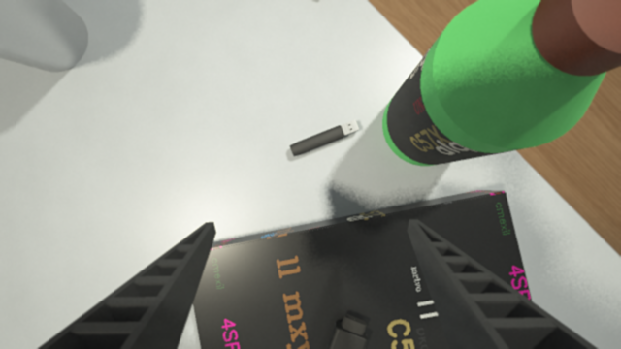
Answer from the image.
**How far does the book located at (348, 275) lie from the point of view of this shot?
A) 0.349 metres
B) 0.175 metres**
B)

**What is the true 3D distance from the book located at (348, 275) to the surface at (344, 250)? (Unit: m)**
0.016 metres.

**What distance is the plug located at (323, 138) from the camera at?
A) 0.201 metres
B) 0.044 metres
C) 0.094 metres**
A)

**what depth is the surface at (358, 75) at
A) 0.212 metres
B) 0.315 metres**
A)

